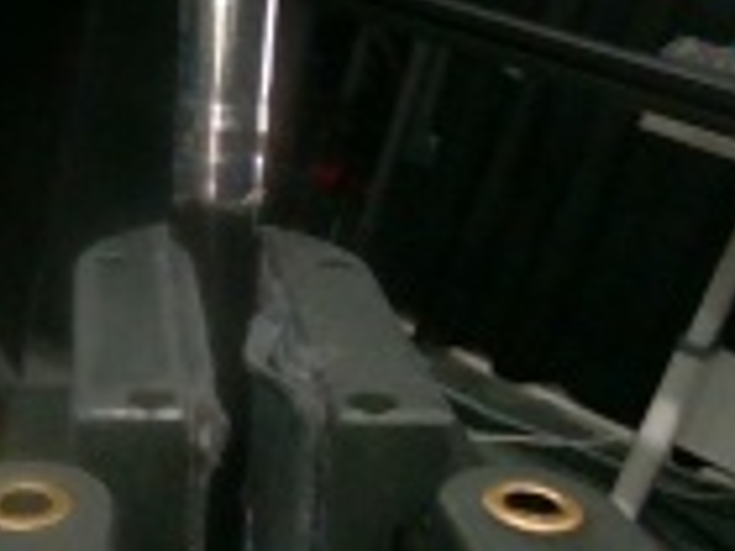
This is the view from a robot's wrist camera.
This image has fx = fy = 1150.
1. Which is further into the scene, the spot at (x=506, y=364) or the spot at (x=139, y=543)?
the spot at (x=506, y=364)
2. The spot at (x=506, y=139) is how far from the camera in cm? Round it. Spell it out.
two hundred twenty-six centimetres
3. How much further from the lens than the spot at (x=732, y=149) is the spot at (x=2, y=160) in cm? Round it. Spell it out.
thirty-seven centimetres
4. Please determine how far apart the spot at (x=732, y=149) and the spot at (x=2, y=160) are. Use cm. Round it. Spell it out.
ninety-two centimetres
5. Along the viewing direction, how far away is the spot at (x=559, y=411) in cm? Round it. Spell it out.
two hundred thirty-four centimetres
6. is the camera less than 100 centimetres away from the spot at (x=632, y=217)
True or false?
false
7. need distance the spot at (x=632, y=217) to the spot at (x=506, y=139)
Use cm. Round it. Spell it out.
twenty-seven centimetres
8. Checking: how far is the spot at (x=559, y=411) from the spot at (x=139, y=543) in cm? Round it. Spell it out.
two hundred thirty centimetres
